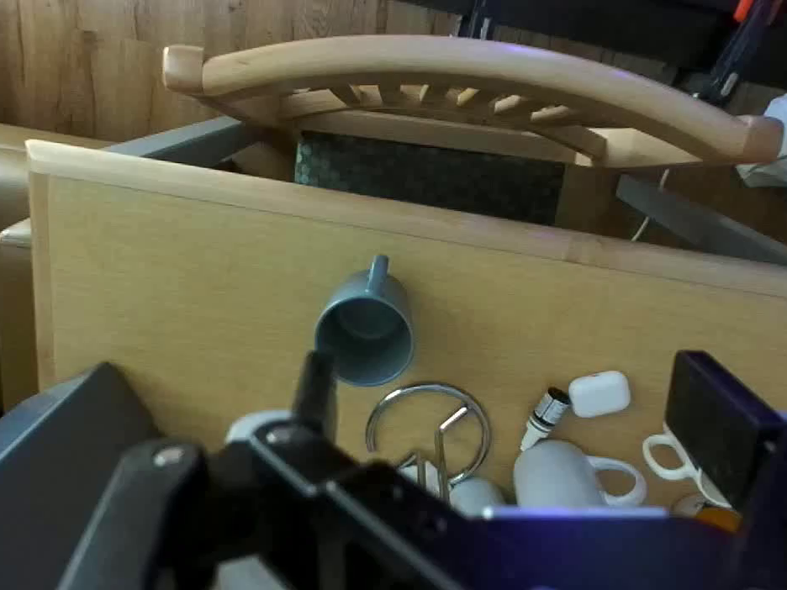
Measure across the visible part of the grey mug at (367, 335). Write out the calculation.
Actual size ≈ 9.6 cm
Edge pixels: (343, 286), (390, 381)
Apparent size = √((390 - 343)² + (381 - 286)²) = 106 px
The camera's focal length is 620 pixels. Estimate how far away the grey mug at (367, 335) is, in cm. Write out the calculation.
Depth = focal length × actual size / apparent size = 620 × 9.6 / 106 = 56.2 cm
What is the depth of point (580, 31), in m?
0.532
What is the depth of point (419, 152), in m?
0.873
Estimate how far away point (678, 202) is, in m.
1.045
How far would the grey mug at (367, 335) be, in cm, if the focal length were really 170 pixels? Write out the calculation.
Depth = focal length × actual size / apparent size = 170 × 9.6 / 106 = 15.4 cm
